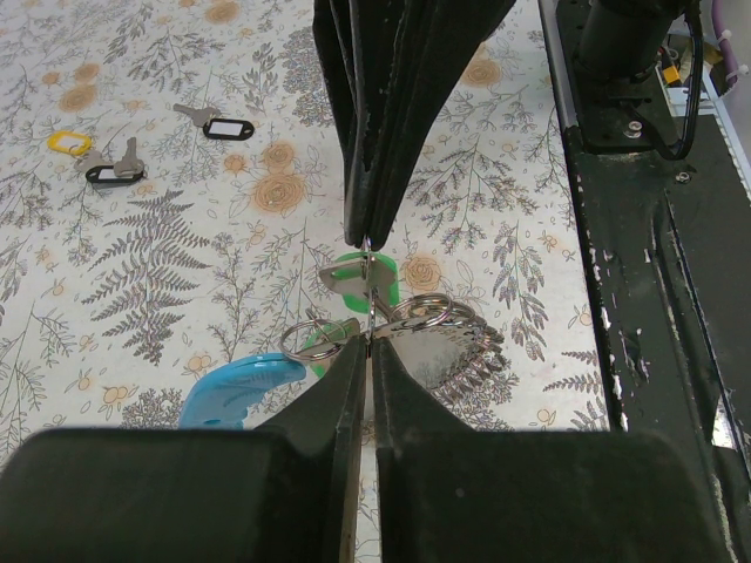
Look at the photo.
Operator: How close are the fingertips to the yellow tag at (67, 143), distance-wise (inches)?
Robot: Close to 16.9 inches.
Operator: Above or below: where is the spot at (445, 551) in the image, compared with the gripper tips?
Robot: In the image, the spot at (445, 551) is below the gripper tips.
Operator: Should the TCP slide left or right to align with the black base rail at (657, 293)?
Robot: From what I can see, right.
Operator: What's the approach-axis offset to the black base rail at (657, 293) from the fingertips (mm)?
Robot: 109 millimeters from the fingertips.
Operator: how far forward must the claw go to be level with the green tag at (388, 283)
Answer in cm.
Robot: Around 1.7 centimeters forward.
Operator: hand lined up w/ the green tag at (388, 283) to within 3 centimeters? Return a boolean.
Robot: True
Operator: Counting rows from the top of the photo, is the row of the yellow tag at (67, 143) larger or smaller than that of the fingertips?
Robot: The row number is smaller for the yellow tag at (67, 143).
